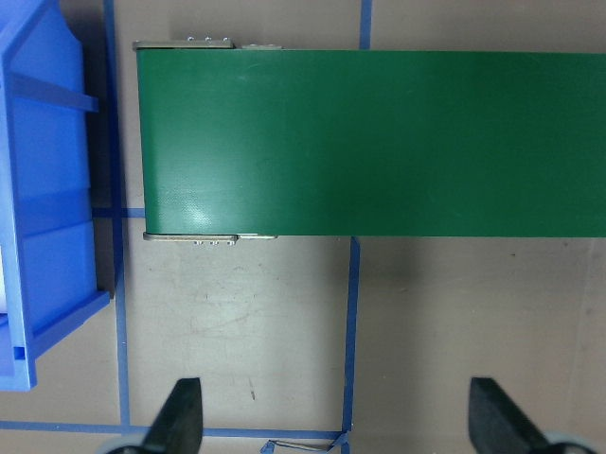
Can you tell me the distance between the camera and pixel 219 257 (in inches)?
17.50

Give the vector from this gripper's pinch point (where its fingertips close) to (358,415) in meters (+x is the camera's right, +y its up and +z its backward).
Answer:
(0.044, -0.144, -0.312)

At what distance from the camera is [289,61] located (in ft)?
1.141

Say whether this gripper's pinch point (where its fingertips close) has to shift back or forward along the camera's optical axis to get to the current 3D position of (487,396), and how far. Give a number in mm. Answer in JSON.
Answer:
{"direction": "back", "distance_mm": 30}

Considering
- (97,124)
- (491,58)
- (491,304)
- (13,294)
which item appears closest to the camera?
(13,294)

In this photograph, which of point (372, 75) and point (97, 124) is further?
point (97, 124)

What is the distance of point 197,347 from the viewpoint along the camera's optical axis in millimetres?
460

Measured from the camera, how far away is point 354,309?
453 mm

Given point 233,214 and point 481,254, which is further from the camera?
point 481,254

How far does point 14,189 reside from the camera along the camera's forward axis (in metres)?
0.299

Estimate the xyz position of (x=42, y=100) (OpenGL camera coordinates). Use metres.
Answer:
(-0.198, 0.097, -0.329)

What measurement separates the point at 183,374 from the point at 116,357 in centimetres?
7.1

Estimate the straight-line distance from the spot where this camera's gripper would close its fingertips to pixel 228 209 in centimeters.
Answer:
23.2

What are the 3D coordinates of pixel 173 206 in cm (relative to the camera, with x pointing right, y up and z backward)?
(-11.0, 1.8, -36.6)

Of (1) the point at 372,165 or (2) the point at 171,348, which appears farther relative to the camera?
(2) the point at 171,348

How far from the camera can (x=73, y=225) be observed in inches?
15.60

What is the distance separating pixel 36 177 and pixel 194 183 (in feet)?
0.387

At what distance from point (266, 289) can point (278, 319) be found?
0.111ft

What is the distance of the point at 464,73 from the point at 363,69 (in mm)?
81

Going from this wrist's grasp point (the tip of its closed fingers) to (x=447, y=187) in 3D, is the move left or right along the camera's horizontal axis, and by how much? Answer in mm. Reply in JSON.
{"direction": "right", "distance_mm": 105}

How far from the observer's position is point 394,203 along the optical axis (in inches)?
14.36

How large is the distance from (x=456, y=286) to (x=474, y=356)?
8.0 centimetres

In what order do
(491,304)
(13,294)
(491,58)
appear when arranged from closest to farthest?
(13,294), (491,58), (491,304)

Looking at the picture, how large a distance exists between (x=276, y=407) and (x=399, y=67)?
358 mm

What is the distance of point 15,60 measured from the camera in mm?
300

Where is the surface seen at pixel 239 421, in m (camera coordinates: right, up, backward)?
(-0.072, -0.208, -0.474)

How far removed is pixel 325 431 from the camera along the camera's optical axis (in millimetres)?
475
